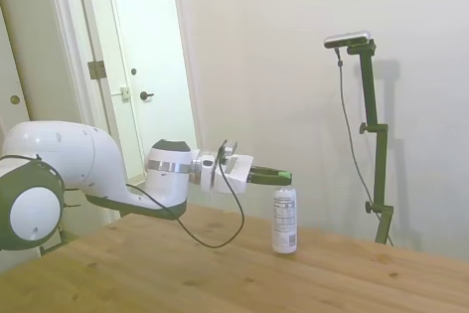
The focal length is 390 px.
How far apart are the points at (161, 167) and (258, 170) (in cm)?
24.6
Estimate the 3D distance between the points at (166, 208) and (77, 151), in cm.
24.8
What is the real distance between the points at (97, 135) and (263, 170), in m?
0.41
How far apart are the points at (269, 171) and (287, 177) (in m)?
0.05
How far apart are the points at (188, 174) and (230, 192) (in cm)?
10.0
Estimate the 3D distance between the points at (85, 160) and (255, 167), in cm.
43.4
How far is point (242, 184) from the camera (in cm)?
85.4
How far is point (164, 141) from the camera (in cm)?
86.3
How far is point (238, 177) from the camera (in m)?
0.85
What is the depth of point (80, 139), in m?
0.66
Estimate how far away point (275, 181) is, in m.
0.92
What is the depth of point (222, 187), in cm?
86.4
